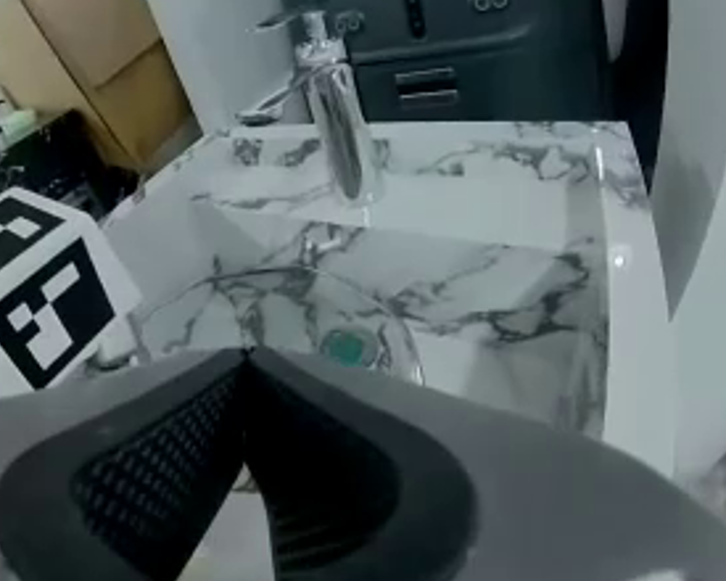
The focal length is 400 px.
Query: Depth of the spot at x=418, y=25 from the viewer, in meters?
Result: 0.546 m
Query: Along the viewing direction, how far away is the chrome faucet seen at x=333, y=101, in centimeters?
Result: 28.8 cm
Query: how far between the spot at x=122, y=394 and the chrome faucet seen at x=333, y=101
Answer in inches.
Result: 10.7 in
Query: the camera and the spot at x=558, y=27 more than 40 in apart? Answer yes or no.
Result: no
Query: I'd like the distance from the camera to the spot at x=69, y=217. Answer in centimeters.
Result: 13.2 cm
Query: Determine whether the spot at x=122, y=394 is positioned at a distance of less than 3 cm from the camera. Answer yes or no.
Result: no
